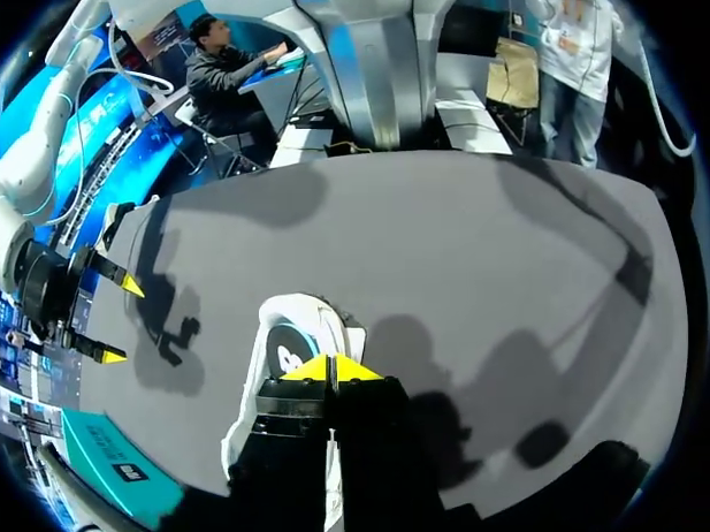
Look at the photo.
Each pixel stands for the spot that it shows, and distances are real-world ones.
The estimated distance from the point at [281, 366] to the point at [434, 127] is 83.0 cm.
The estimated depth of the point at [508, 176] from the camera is 31.8 cm.
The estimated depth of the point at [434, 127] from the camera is 70.4 cm.
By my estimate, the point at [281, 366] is 19.6 cm from the camera.
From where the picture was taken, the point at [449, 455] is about 19.1 cm away.
